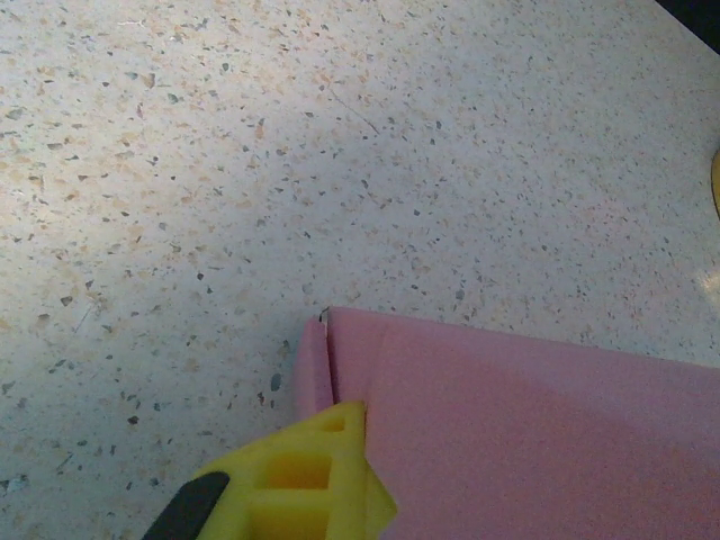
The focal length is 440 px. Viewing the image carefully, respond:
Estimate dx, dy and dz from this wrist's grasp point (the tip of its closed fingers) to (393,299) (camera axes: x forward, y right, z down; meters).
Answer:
(0.076, 0.012, -0.023)

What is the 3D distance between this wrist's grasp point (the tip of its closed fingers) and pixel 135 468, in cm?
6.9

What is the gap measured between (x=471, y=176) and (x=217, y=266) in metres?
0.127

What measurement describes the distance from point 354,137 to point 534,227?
102mm

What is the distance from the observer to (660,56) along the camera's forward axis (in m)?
0.350

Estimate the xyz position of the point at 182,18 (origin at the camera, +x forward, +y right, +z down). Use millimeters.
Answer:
(166, -68, -96)

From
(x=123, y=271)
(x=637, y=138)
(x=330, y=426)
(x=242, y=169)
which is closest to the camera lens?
(x=330, y=426)

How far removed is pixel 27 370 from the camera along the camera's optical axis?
0.372 feet

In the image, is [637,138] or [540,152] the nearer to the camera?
[540,152]

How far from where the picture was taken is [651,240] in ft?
0.858

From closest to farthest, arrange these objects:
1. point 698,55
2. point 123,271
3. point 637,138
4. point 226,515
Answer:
point 226,515 < point 123,271 < point 637,138 < point 698,55

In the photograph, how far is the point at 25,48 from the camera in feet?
0.452

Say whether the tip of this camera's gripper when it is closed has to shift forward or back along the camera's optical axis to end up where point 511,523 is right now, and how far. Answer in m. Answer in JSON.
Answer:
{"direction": "back", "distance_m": 0.041}

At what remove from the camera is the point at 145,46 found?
156 millimetres

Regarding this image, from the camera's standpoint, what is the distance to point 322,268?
0.160m

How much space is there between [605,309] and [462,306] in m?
0.092

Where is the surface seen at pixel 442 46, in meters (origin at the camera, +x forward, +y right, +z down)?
(0.230, 0.044, -0.118)

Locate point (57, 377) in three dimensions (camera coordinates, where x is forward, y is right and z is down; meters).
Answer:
(0.116, -0.080, 0.029)

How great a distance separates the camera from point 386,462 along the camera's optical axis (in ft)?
0.214

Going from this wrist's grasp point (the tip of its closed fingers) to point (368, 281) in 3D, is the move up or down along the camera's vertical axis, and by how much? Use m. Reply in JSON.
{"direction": "up", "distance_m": 0.030}

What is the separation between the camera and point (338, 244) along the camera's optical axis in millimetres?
166

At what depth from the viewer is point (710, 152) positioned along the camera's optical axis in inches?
13.20

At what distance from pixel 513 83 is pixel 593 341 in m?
0.148

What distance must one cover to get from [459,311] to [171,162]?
12.2 centimetres

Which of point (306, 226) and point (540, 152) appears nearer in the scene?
point (306, 226)

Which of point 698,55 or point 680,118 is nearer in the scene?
point 680,118

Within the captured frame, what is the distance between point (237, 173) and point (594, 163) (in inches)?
8.36
